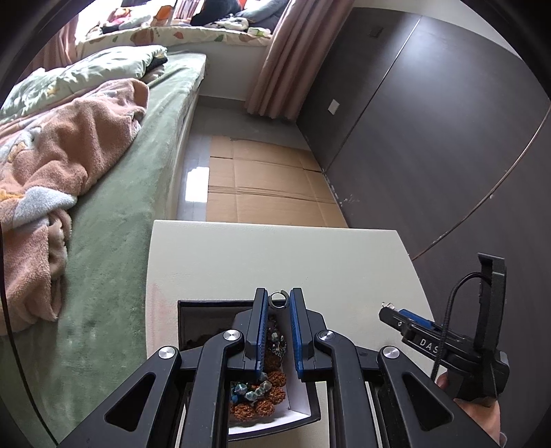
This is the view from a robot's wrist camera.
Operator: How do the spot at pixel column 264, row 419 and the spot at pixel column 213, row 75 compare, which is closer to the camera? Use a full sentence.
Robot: In the comparison between the spot at pixel column 264, row 419 and the spot at pixel column 213, row 75, the closer to the camera is the spot at pixel column 264, row 419.
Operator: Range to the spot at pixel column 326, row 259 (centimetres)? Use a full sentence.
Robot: From the viewpoint of this photo, the spot at pixel column 326, row 259 is 29.2 cm away.
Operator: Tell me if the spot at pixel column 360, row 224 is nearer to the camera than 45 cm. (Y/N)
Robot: N.
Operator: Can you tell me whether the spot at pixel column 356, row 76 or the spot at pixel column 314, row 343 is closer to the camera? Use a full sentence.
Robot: Of the spot at pixel column 356, row 76 and the spot at pixel column 314, row 343, the lower depth value goes to the spot at pixel column 314, row 343.
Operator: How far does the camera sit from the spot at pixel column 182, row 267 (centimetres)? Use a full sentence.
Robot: In this image, the depth of the spot at pixel column 182, row 267 is roughly 21.6 cm.
